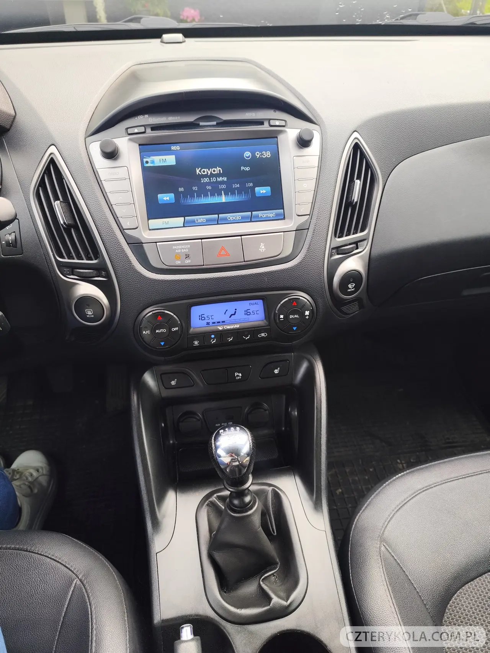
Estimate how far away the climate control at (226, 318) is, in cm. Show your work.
Edge pixels: (135, 330), (315, 313)
Physical span ≈ 20.2 cm
Span in the image = sqrt((315 - 135)^2 + (330 - 313)^2) = 181 px
Focal length ≈ 430 px
Depth = focal length * physical span / span in the image = 430 * 20.2 / 181 = 48.0 cm
